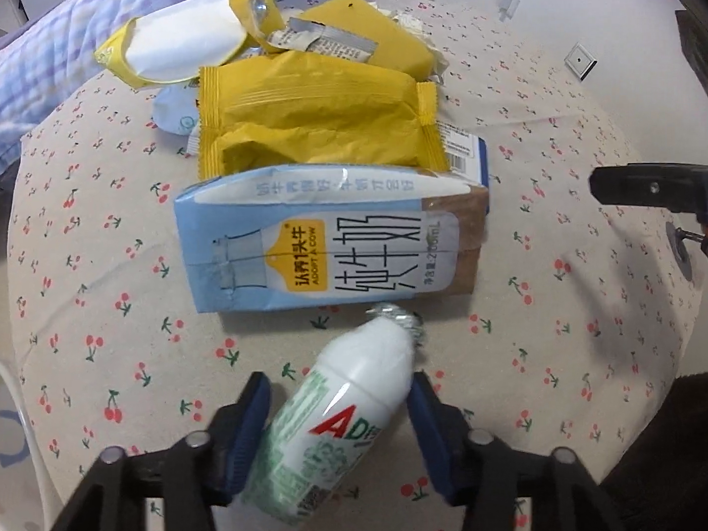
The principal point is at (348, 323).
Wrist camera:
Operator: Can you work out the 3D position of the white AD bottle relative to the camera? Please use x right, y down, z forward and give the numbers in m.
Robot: (0.000, 0.040, 0.092)
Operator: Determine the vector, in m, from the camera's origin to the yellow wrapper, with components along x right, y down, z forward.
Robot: (-0.010, -0.083, 0.117)
